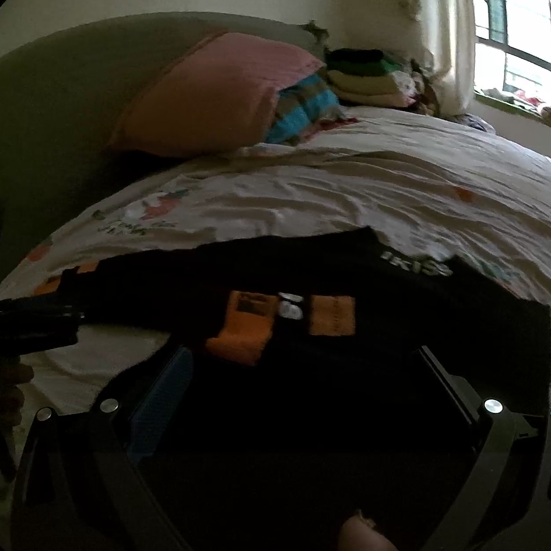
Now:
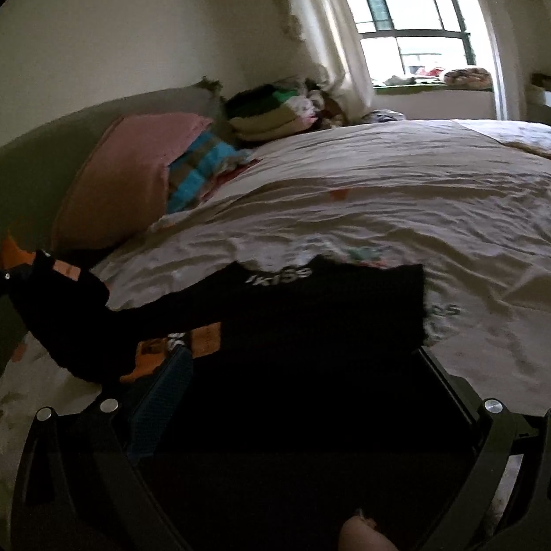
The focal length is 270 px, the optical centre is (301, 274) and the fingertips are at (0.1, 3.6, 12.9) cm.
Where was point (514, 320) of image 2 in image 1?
out of view
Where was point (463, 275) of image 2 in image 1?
out of view
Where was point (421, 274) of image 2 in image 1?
[548, 316]
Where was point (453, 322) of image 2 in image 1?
out of view
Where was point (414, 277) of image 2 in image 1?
[542, 316]
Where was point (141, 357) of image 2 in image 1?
[236, 314]
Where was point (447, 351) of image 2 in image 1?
out of view
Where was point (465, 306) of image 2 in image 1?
out of view
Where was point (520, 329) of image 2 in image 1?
out of view
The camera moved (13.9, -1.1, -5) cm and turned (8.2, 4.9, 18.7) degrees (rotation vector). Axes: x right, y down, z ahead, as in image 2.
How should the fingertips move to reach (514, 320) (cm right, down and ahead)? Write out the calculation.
Same point in image 1: out of view, so can't triangulate
Depth by eye ≈ 20.8 cm
Right of the camera ≈ 21.7 cm
Down from the camera ≈ 4.6 cm
From the fingertips = (right, down, depth) − fingertips = (21.7, 4.6, 20.8) − (0.1, 3.6, 12.9) = (21.6, 1.0, 7.9) cm
Between the fingers? no
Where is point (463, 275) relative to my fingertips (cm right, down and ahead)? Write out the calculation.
Same point in image 1: out of view, so can't triangulate
Depth by eye ≈ 27.6 cm
Right of the camera ≈ 19.2 cm
Down from the camera ≈ 0.1 cm
From the fingertips = (right, down, depth) − fingertips = (19.2, 0.1, 27.6) − (0.1, 3.6, 12.9) = (19.1, -3.5, 14.7) cm
Between the fingers? no
